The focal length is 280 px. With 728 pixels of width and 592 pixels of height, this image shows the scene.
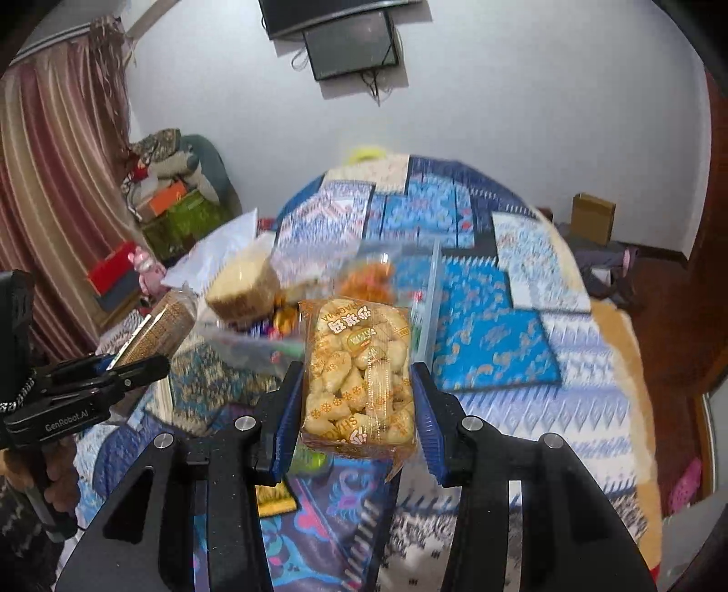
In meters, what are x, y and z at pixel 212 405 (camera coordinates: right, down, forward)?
(-0.165, 0.118, 0.279)

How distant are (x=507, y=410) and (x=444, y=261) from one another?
260mm

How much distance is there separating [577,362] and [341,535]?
0.861ft

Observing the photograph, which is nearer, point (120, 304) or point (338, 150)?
point (120, 304)

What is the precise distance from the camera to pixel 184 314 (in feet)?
0.596

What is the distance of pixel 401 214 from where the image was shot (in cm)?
49.3

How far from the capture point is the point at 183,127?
4.366 ft

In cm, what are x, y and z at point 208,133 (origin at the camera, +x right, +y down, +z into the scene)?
(-91.7, -104.5, 134.2)

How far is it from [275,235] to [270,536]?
1.624 feet

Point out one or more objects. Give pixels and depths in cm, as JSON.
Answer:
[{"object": "patchwork quilt", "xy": [501, 328], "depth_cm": 27.2}]

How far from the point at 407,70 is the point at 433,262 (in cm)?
119.2

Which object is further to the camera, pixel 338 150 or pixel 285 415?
pixel 338 150

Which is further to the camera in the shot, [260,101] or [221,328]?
[260,101]

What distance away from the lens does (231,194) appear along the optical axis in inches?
61.70

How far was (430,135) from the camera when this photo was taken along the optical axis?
1113 millimetres

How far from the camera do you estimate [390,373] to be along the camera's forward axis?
108mm

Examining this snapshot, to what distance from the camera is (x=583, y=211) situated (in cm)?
84.7

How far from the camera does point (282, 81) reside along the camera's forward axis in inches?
41.89
